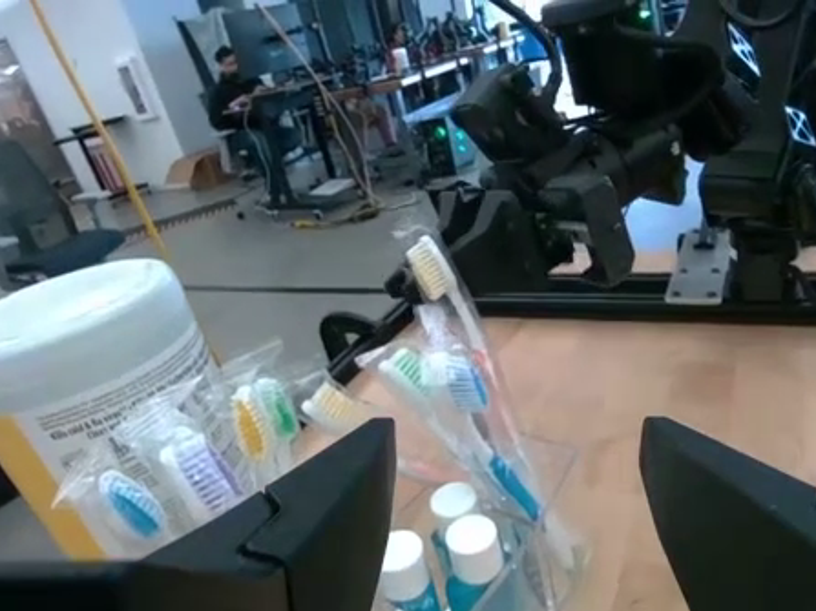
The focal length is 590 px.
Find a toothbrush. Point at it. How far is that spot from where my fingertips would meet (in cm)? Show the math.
Where the fingertips would meet: at (516, 437), depth ≈ 11.0 cm
Toothbrush: at (137, 509), depth ≈ 21.0 cm
Ahead = object depth - fingertip depth = 21.0 - 11.0 = 10.0 cm
Right of the fingertips ≈ -12.6 cm
Down from the fingertips ≈ 4.4 cm
Distance = sqrt(ahead^2 + right^2 + down^2) = sqrt(10.0^2 + (-12.6)^2 + 4.4^2) = 16.7 cm
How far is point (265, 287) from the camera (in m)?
3.39
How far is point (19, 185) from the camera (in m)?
3.05
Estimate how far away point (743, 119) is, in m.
0.38
